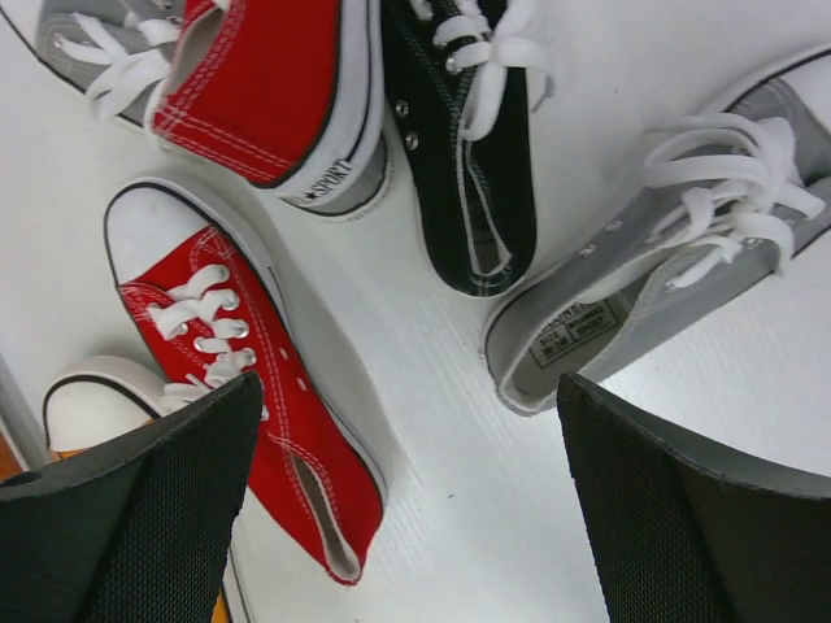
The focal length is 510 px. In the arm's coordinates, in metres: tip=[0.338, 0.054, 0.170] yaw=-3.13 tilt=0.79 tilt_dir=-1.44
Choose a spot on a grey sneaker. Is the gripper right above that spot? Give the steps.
Grey sneaker: pixel (96, 44)
Where the gripper would land: (439, 325)
Offset right in the picture ≈ -0.175 m
Offset up in the picture ≈ 0.151 m
Picture right, in the arm's axes = (cos(yaw), sin(yaw)) = (cos(-3.13), sin(-3.13)) = (-1.000, -0.012)
Picture up, in the arm's axes = (-sin(yaw), cos(yaw)) = (0.012, -1.000)
Move = offset right * picture right + offset up * picture up = -0.175 * (-1.000, -0.012) + 0.151 * (0.012, -1.000) = (0.177, -0.149) m
Target = tip + move = (0.338, 0.054) + (0.177, -0.149) = (0.515, -0.095) m
Length of the move = sqrt(0.177^2 + (-0.149)^2) = 0.231 m
Lined up (within 0.02 m)? 0.231 >= 0.02, so no
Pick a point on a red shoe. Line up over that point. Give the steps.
Red shoe: pixel (195, 273)
Where the gripper would land: (439, 325)
Offset right in the picture ≈ -0.128 m
Offset up in the picture ≈ 0.032 m
Picture right, in the arm's axes = (cos(yaw), sin(yaw)) = (cos(-3.13), sin(-3.13)) = (-1.000, -0.012)
Picture up, in the arm's axes = (-sin(yaw), cos(yaw)) = (0.012, -1.000)
Move = offset right * picture right + offset up * picture up = -0.128 * (-1.000, -0.012) + 0.032 * (0.012, -1.000) = (0.128, -0.030) m
Target = tip + move = (0.338, 0.054) + (0.128, -0.030) = (0.466, 0.024) m
Length of the move = sqrt(0.128^2 + (-0.030)^2) = 0.131 m
Already lined up (within 0.02 m)? 0.131 >= 0.02, so no
